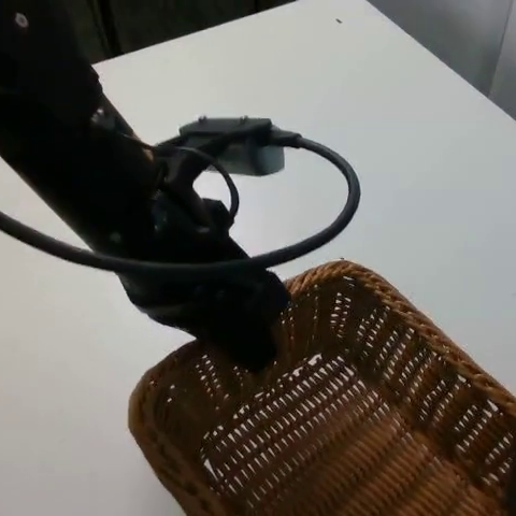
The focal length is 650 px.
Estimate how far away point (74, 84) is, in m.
0.29
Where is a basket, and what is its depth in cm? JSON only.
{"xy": [373, 418], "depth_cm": 47.8}
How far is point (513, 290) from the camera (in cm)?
56.3
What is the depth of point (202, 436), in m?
0.46
